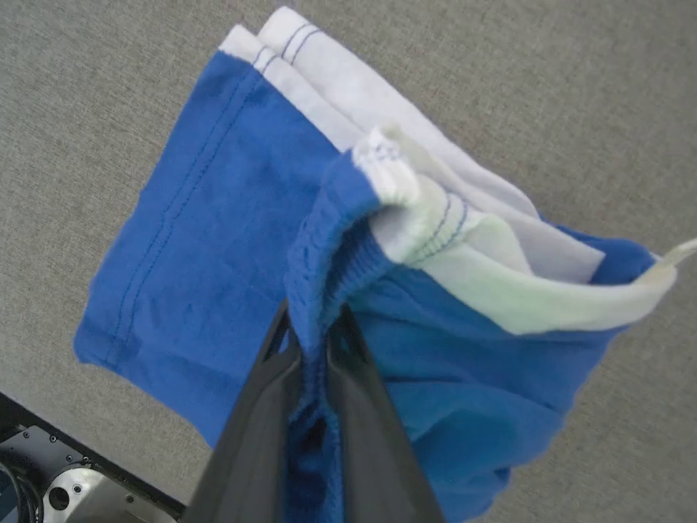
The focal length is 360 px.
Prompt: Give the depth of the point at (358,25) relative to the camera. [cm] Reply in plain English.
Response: The depth of the point at (358,25) is 15.2cm.

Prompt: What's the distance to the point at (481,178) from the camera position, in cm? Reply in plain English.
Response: In this image, the depth of the point at (481,178) is roughly 14.5cm.

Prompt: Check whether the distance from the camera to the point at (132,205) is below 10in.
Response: Yep.

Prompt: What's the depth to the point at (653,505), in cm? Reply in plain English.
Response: The camera sees the point at (653,505) at a depth of 18.2cm.

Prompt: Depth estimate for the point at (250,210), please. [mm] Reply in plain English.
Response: Looking through the camera, the point at (250,210) is about 144mm away.

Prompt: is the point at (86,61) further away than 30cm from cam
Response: Nope.

